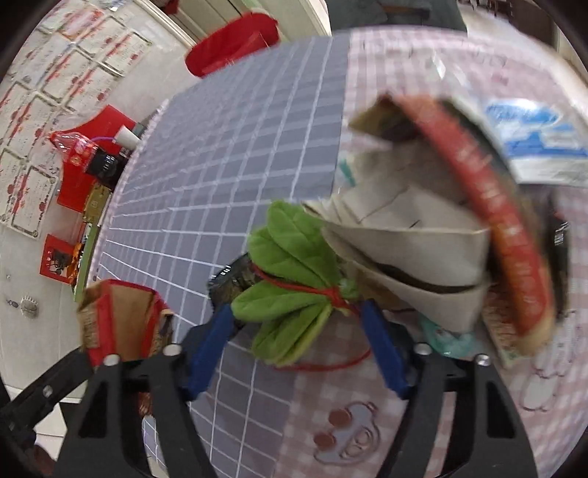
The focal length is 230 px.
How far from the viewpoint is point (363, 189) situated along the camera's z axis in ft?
0.420

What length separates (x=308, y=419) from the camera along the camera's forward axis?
14.1 centimetres

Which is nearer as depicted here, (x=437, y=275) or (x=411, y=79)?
(x=437, y=275)

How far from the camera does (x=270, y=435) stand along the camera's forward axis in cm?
14.7

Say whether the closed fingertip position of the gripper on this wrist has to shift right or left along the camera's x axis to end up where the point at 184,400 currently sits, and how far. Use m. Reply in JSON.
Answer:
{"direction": "left", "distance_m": 0.037}

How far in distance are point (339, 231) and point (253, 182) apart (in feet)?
0.526

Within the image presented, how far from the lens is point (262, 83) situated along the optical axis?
0.310 m

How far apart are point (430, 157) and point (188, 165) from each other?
34.1cm

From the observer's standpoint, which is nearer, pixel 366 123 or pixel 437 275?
pixel 437 275

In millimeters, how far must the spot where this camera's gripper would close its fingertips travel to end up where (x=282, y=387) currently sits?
83

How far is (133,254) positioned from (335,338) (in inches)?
14.73

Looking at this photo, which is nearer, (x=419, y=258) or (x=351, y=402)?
(x=419, y=258)

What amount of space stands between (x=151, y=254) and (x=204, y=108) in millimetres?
313

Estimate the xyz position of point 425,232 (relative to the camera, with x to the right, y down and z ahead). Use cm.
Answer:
(4.6, -0.5, 7.2)

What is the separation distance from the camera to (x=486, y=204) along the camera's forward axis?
2.79 inches

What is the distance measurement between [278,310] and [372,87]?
25.8 cm

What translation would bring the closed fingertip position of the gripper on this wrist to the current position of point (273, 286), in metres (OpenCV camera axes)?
(-0.015, -0.013, 0.005)

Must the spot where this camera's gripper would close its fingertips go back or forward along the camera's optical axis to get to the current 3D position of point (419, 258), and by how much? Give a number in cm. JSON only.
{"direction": "back", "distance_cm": 5.1}

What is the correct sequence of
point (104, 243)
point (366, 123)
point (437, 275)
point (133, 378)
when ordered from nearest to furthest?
1. point (133, 378)
2. point (437, 275)
3. point (366, 123)
4. point (104, 243)

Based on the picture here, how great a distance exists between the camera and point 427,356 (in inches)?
2.54

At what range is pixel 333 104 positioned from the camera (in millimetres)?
222

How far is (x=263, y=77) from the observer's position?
31.6cm

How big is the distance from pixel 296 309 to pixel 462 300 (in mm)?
85

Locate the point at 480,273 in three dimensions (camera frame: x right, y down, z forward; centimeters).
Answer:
(7.4, 1.0, 6.9)

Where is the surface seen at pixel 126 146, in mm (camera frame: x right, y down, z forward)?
(-603, -359, 577)

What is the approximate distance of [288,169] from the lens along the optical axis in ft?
0.721

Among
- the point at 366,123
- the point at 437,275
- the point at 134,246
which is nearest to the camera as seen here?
the point at 437,275
